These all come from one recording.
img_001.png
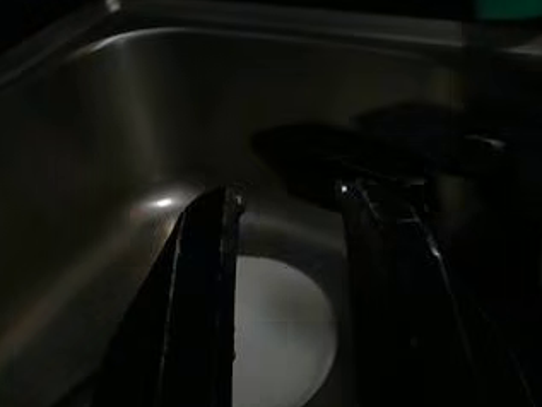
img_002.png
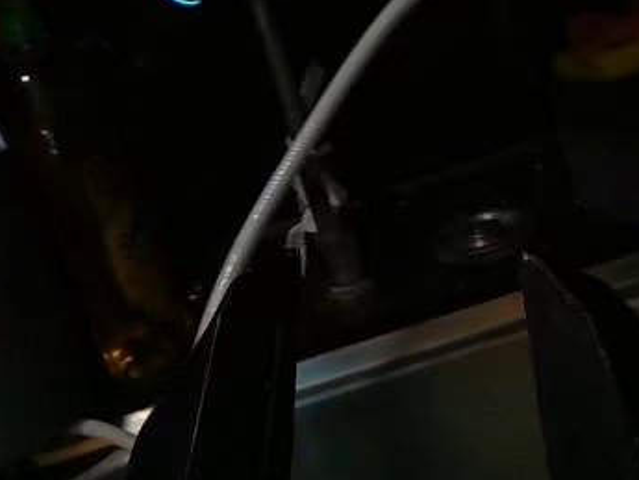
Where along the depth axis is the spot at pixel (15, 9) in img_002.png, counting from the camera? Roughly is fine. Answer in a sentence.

The spot at pixel (15, 9) in img_002.png lies at roughly 0.47 meters from the camera.

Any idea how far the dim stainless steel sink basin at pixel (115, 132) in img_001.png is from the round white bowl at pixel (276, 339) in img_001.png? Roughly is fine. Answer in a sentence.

The estimated distance from the round white bowl at pixel (276, 339) in img_001.png to the dim stainless steel sink basin at pixel (115, 132) in img_001.png is 0.21 meters.

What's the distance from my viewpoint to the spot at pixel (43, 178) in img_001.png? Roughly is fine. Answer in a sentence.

Relative to the camera, the spot at pixel (43, 178) in img_001.png sits at a depth of 0.52 meters.

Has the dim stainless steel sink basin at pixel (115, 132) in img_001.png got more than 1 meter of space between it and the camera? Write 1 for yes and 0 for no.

0

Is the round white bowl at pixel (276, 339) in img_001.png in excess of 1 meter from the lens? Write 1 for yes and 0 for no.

0

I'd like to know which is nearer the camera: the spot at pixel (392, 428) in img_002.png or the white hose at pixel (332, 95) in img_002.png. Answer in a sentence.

Checking the spot at pixel (392, 428) in img_002.png against the white hose at pixel (332, 95) in img_002.png, the one with less depth is the white hose at pixel (332, 95) in img_002.png.

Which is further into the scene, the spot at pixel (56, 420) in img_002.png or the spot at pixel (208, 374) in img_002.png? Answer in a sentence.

Of the spot at pixel (56, 420) in img_002.png and the spot at pixel (208, 374) in img_002.png, the camera is farther from the spot at pixel (56, 420) in img_002.png.

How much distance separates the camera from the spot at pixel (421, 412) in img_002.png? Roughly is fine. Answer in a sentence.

The picture puts the spot at pixel (421, 412) in img_002.png at a depth of 0.47 meters.

